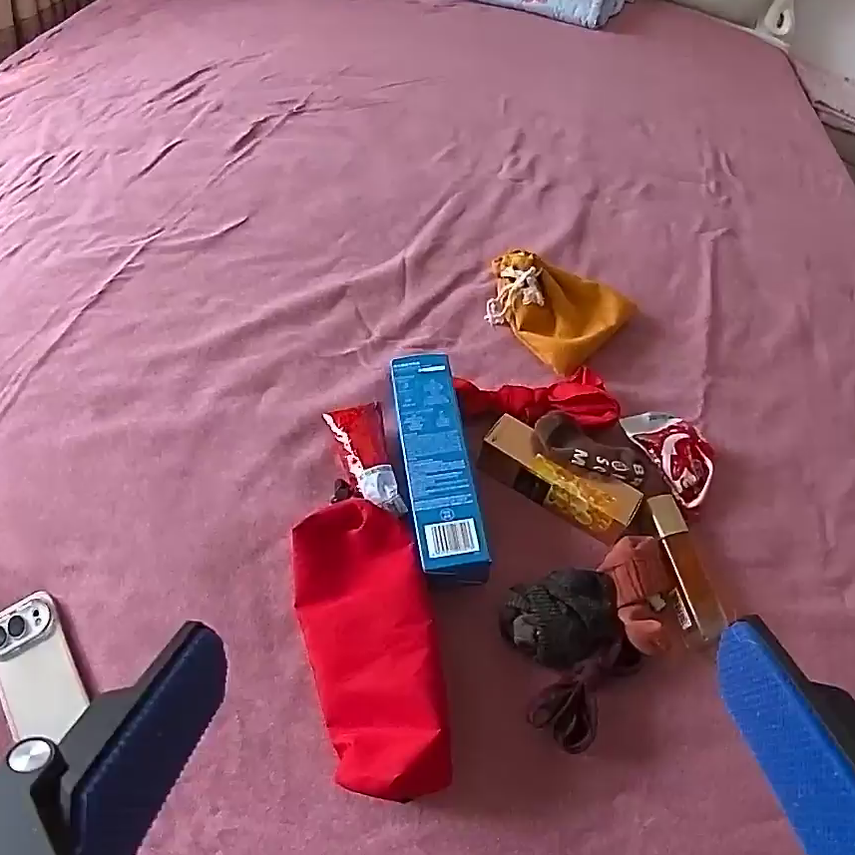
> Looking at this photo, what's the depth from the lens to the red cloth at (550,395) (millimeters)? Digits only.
510
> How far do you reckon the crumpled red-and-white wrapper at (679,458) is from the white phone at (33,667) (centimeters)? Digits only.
53.6
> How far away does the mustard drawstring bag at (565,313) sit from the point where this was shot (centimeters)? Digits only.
57.4
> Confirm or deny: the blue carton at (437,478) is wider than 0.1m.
No
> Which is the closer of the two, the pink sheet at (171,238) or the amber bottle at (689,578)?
amber bottle
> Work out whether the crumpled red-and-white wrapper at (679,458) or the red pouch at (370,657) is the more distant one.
crumpled red-and-white wrapper
